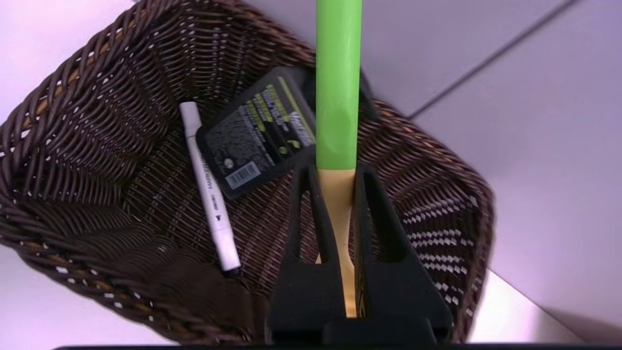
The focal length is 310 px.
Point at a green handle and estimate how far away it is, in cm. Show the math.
Pixel: (331, 129)
Opposite edges: (316, 84), (358, 84)
Span in pixels = 358 - 316 = 42 px
Physical span: about 1.6 cm
Distance = focal length * physical span / span in pixels = 310 * 1.6 / 42 = 11.8 cm
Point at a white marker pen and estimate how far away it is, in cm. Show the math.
Pixel: (212, 198)
Opposite edges: (185, 102), (232, 272)
Span in pixels = sqrt((232 - 185)^2 + (272 - 102)^2) = 176 px
Physical span: about 14.8 cm
Distance = focal length * physical span / span in pixels = 310 * 14.8 / 176 = 26.1 cm
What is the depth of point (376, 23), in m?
0.206
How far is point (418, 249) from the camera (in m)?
0.288
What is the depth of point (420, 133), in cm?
24.7
